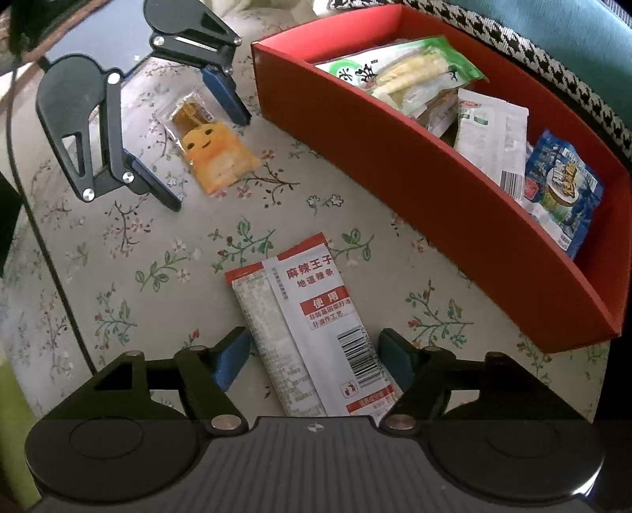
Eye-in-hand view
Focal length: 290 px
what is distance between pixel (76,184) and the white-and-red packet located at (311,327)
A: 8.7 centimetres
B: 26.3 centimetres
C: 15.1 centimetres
C
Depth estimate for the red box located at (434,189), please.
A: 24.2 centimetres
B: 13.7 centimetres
B
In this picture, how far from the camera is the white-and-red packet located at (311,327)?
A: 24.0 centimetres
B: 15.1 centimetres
B
